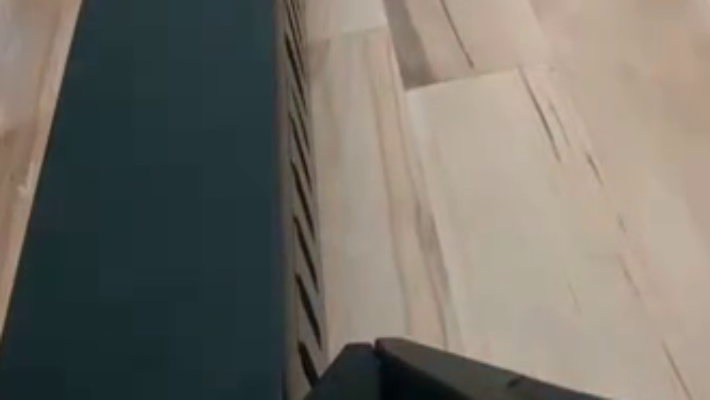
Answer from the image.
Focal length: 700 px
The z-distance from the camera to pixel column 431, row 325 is 15cm.
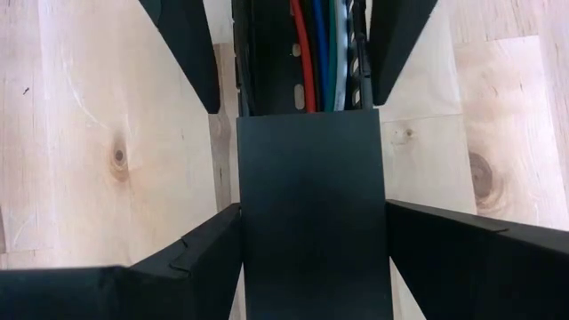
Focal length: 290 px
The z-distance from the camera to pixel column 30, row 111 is 16cm.
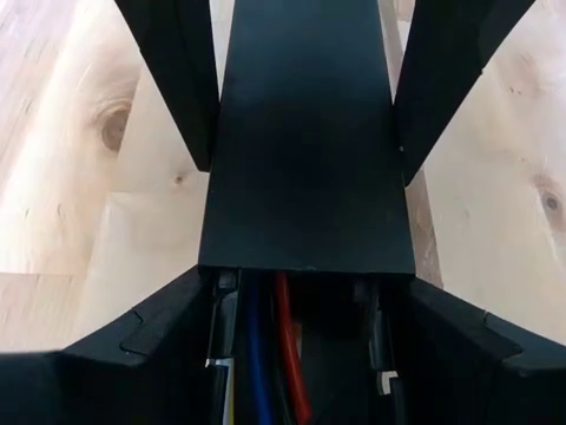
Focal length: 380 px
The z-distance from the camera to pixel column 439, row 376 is 8cm.
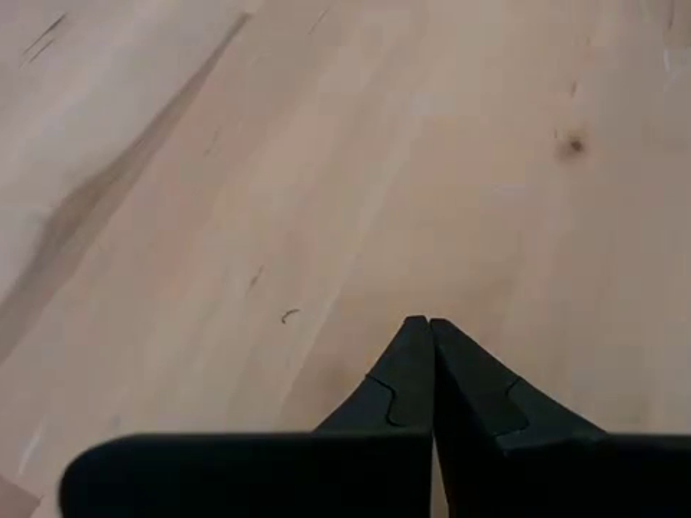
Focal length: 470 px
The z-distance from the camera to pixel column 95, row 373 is 13cm.
